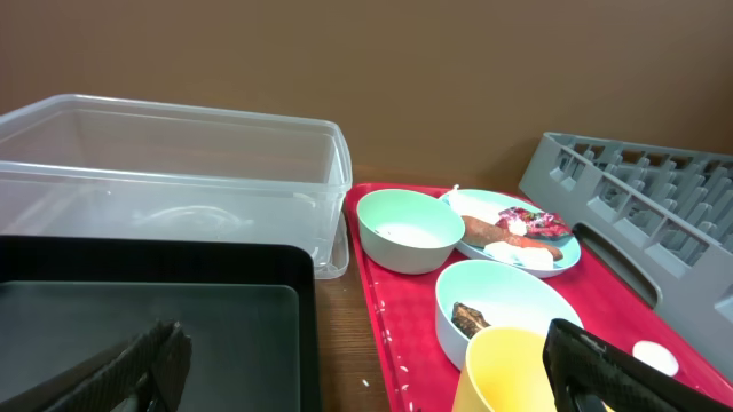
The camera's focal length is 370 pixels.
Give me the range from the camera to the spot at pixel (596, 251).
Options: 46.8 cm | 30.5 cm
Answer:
46.8 cm
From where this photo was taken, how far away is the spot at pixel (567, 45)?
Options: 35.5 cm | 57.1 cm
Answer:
57.1 cm
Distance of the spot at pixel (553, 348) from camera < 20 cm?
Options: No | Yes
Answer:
Yes
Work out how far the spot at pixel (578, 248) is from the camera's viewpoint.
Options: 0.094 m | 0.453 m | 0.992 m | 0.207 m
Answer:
0.453 m
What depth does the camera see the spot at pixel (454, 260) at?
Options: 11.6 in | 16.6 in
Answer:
16.6 in
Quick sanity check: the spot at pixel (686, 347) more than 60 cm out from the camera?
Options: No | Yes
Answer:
No
